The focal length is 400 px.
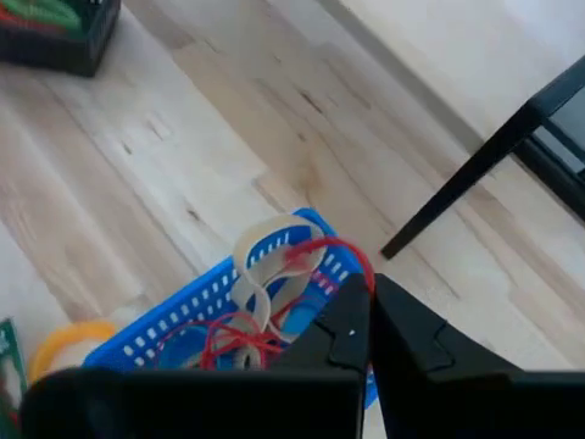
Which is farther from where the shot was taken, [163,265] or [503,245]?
[503,245]

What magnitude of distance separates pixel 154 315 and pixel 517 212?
329 mm

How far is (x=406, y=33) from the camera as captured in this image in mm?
216

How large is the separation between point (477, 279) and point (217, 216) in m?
0.220

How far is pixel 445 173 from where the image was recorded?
367mm

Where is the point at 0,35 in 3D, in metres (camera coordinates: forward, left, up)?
(0.305, 0.210, 0.133)

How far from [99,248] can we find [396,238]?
0.209 m

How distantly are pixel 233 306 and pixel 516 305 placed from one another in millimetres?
234

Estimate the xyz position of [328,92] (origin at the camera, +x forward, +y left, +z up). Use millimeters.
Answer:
(386, -36, 125)

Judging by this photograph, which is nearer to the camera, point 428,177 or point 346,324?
point 346,324

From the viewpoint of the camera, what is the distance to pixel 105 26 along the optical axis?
326 millimetres

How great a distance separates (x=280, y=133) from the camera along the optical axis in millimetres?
354

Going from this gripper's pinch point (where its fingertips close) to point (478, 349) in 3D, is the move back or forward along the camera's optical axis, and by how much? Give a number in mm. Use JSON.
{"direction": "back", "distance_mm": 46}

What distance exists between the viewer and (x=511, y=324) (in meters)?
0.309

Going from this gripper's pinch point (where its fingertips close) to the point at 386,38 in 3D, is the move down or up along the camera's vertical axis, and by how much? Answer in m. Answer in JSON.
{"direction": "up", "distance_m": 0.117}

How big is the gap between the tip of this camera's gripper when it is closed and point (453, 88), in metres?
0.145

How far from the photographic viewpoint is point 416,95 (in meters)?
0.211

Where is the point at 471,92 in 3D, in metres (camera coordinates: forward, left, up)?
(0.203, -0.096, 0.068)

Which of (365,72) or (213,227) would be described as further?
(365,72)

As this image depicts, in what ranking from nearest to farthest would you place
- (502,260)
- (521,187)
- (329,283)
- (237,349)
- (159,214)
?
(237,349), (329,283), (159,214), (502,260), (521,187)

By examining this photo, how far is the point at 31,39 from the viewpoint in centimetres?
30.5

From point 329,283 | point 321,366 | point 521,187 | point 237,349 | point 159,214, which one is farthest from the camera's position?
point 521,187

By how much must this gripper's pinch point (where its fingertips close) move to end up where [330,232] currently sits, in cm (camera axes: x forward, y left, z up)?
(14.5, -0.4, 1.1)

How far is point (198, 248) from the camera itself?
0.295m

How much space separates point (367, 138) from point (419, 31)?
153 mm

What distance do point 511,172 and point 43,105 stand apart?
42.2 centimetres

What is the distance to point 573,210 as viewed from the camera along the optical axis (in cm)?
37.5
